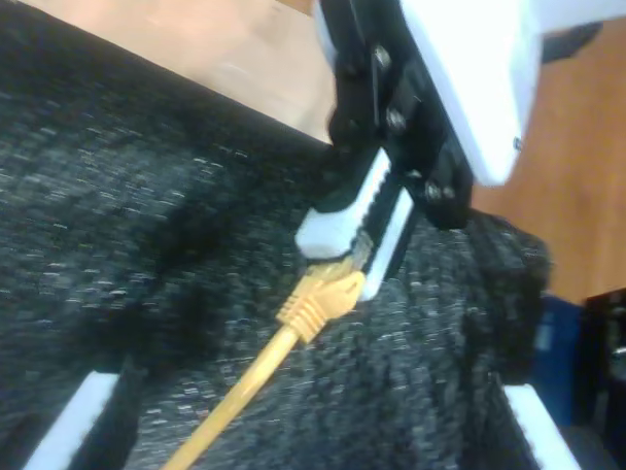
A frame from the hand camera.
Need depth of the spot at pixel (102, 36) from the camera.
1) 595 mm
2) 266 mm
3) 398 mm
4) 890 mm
1) 595 mm
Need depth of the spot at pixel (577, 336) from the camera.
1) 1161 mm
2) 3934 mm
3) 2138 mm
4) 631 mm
4) 631 mm
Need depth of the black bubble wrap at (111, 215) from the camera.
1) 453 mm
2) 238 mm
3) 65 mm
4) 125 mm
1) 453 mm
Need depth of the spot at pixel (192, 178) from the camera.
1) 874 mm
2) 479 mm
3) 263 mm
2) 479 mm
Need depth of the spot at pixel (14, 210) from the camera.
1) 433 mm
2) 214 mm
1) 433 mm
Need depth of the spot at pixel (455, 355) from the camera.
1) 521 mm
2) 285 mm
1) 521 mm
